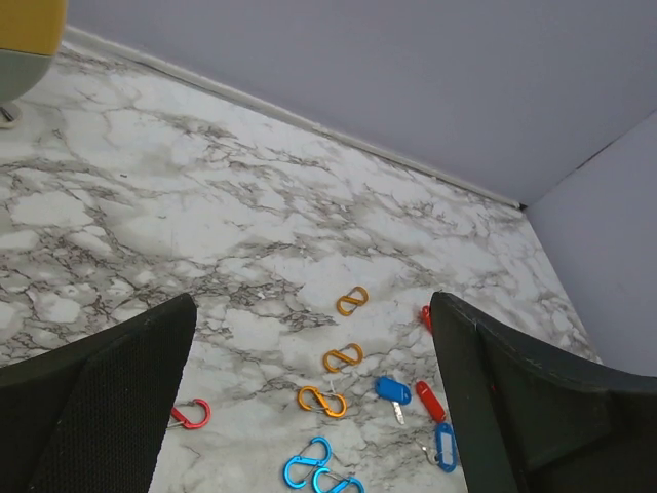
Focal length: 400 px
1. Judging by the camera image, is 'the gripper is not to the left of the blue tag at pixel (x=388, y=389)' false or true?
false
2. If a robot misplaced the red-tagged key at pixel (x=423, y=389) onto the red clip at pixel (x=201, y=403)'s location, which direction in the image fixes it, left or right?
right
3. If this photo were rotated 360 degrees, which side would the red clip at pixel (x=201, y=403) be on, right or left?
left
